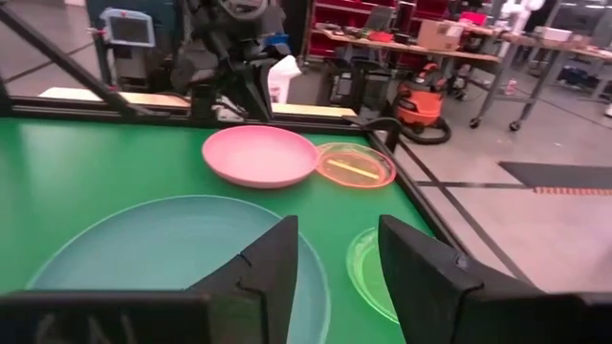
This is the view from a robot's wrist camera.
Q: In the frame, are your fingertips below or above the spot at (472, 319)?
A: above
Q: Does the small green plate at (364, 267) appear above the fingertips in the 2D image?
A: no
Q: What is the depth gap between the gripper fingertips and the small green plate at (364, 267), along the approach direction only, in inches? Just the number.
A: 8.7
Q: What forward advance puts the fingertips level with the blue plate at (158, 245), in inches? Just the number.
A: 8.0
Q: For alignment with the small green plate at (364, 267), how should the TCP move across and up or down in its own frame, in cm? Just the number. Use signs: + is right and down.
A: [6.0, 18.5]
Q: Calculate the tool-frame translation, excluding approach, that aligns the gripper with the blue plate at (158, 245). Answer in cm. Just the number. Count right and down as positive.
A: [-17.8, 14.2]
